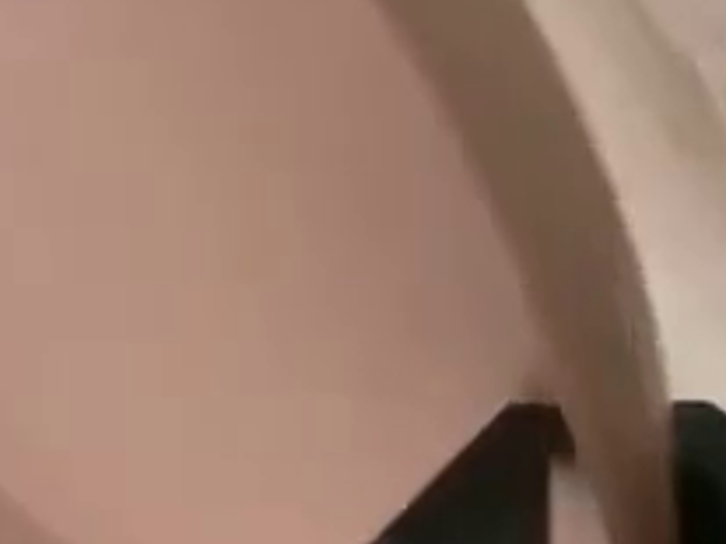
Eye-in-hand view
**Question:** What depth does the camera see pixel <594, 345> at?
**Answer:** 0.090 m.

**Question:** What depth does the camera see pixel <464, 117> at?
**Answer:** 0.084 m.

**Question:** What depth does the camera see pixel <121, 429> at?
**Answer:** 0.198 m.

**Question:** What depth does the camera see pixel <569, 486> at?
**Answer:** 0.108 m.

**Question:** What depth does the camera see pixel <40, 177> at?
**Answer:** 0.169 m.

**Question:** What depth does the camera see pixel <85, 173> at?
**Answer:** 0.161 m.

